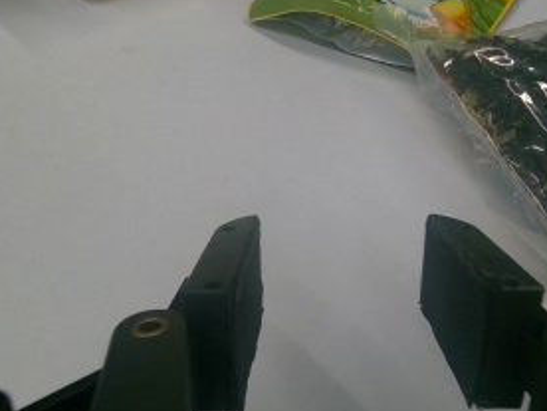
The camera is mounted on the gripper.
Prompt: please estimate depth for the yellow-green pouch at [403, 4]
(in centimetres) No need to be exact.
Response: 25 cm, roughly.

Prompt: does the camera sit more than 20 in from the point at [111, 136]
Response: No

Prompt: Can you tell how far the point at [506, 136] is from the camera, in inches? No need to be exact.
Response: That's 7 in.

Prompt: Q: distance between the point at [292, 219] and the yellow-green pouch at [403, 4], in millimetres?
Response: Around 153 mm.

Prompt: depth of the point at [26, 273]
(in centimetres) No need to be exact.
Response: I'd say 17 cm.

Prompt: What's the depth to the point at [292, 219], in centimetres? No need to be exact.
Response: Roughly 18 cm.

